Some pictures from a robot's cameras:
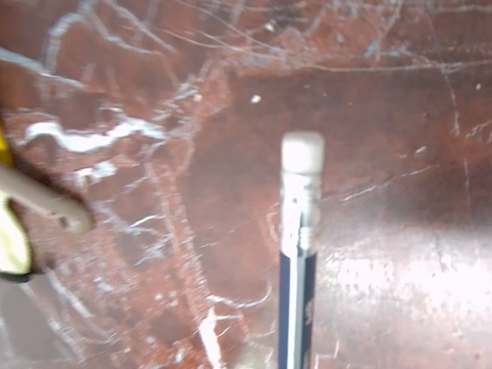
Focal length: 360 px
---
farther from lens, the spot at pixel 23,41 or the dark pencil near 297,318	the spot at pixel 23,41
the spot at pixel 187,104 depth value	18.2 centimeters
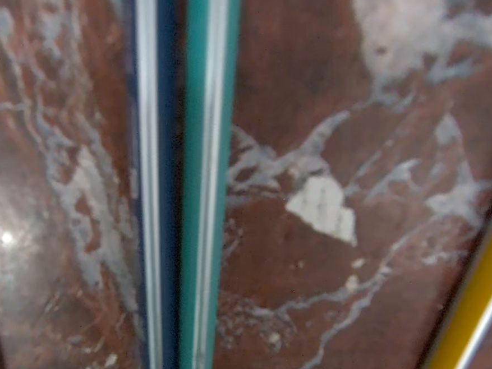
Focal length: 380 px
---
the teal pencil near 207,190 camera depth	6.0 centimeters
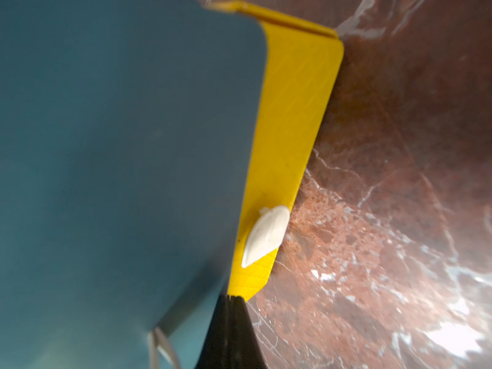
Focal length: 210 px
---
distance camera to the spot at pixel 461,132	8.8 centimeters
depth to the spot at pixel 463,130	8.7 centimeters
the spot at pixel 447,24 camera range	8.3 centimeters
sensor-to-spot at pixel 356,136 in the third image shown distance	11.4 centimeters
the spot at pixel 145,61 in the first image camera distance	19.0 centimeters
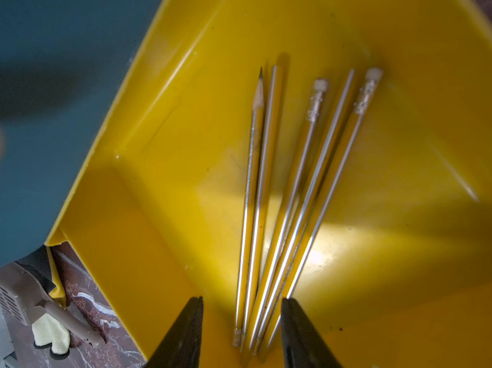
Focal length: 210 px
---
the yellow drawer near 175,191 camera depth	16.0 centimeters
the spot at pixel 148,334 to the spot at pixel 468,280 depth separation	2.3 centimeters
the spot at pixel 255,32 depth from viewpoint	11.6 centimeters
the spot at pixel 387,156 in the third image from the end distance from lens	7.3 centimeters
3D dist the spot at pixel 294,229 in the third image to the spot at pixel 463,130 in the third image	10.3 centimeters
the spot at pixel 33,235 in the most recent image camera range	9.8 centimeters
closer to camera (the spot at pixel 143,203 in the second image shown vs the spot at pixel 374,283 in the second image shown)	the spot at pixel 143,203 in the second image shown
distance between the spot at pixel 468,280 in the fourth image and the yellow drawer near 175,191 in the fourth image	17.4 centimeters
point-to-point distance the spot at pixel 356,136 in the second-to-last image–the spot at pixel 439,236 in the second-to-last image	5.6 centimeters
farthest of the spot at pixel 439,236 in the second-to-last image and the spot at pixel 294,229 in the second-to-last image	the spot at pixel 294,229 in the second-to-last image
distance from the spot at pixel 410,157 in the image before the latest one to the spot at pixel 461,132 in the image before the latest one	1.8 centimeters
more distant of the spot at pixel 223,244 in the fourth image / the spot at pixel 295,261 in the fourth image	the spot at pixel 223,244 in the fourth image
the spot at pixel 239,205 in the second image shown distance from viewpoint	7.0 centimeters
